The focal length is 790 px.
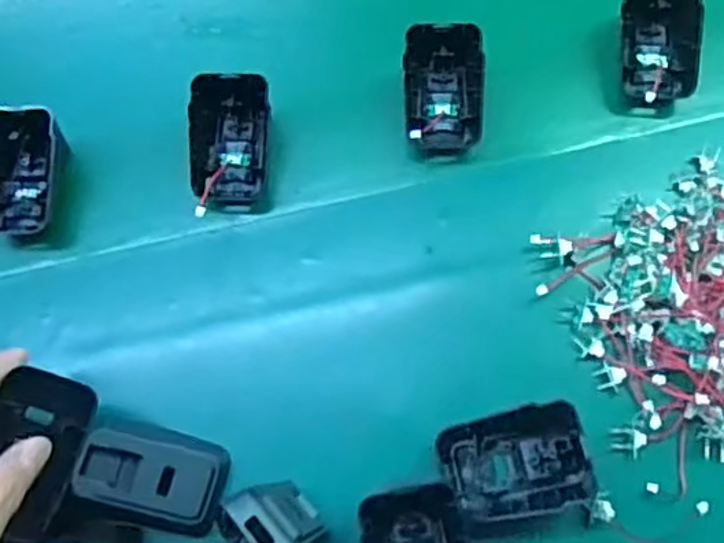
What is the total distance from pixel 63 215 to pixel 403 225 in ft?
0.674

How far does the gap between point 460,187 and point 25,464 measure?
249mm

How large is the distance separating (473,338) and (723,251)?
0.436ft

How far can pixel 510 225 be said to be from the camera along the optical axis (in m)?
0.424

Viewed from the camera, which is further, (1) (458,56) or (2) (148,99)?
(2) (148,99)

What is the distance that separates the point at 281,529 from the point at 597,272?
0.200 metres

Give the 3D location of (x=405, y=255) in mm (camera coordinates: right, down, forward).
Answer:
(24, -10, 428)

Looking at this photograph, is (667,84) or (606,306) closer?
(606,306)

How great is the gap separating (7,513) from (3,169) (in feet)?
0.648

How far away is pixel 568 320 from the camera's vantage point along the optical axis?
0.406 metres

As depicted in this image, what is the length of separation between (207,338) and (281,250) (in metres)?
0.060

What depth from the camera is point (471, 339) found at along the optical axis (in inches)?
16.57

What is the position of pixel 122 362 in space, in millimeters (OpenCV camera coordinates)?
(-125, 46, 422)

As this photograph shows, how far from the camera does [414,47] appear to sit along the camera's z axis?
16.85 inches

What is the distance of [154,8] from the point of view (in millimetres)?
499

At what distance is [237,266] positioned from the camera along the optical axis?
0.426 m

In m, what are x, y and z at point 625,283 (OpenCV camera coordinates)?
(0.133, 0.004, 0.400)

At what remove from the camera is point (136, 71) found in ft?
1.598

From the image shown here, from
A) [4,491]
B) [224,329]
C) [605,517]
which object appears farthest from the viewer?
[224,329]

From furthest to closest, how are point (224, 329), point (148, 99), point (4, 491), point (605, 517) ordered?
point (148, 99)
point (224, 329)
point (605, 517)
point (4, 491)

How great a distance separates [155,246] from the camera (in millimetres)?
435

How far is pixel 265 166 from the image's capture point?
45.0cm

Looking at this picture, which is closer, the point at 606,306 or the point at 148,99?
the point at 606,306
